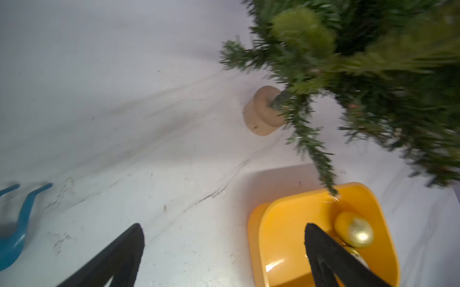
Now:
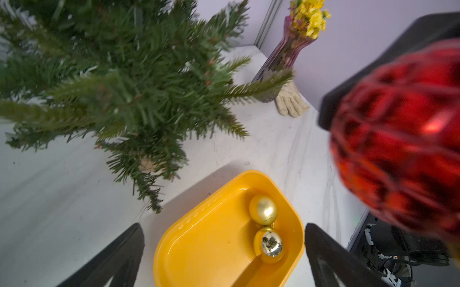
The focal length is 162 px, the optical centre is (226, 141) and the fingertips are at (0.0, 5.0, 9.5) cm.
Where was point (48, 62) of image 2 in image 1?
out of view
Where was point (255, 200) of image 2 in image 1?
[347, 216]
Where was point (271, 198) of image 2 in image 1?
[370, 224]
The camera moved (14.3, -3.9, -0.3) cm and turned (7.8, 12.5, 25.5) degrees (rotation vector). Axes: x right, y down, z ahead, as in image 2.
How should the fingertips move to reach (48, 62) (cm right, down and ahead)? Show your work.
Same point in image 1: out of view, so can't triangulate
Estimated depth ≈ 15.6 cm
Right of the camera ≈ -17.4 cm
Down from the camera ≈ -7.2 cm
Offset = (right, down, depth) - fingertips = (-17.4, -7.2, 15.6) - (0.0, 5.0, 9.5) = (-17.4, -12.2, 6.1) cm
Between the fingers? no
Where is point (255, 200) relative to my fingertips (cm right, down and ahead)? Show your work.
Same point in image 1: (347, 216)
Lens distortion: small
With the camera's turn undone = (347, 216) rotated by (-7.8, -12.5, -25.5) degrees = (326, 183)
Disparity in x = 326 - 255 = 71 px
Pixels from centre = 326 - 226 = 100 px
Depth = (focal length · move right - pixels from centre · move ahead) / disparity = (162 · 14.3 - 100 · (-0.3)) / 71 = (2316.6 - (-30)) / 71 = 2346.6 / 71 = 33.1 cm
Right of the camera ≈ 5.8 cm
Down from the camera ≈ 11.4 cm
Offset = (right, down, depth) - fingertips = (5.8, 11.4, 33.1) - (0.0, 5.0, 9.5) = (5.8, 6.4, 23.6) cm
Between the fingers? no
